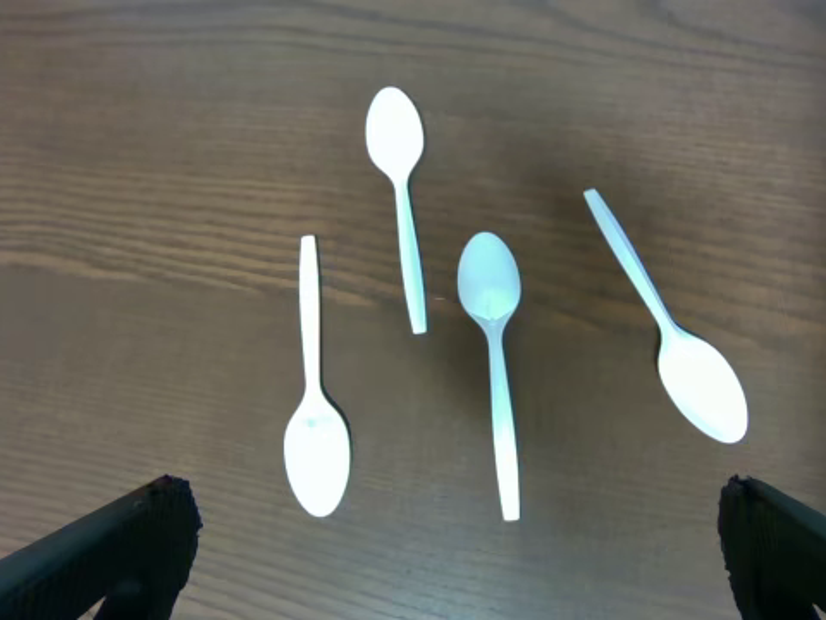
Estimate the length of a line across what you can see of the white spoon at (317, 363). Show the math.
Physical size ≈ 15.4 cm
Endpoints: (317, 259), (317, 515)
Size in the image = 515 - 259 = 256 px
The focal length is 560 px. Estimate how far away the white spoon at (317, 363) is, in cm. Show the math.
Depth = focal length · physical size / size in the image = 560 · 15.4 / 256 = 33.7 cm
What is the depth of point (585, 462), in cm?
30.1
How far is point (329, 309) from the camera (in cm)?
34.4
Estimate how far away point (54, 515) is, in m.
0.320
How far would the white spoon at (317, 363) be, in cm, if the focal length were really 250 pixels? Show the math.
Depth = focal length · physical size / size in the image = 250 · 15.4 / 256 = 15.0 cm
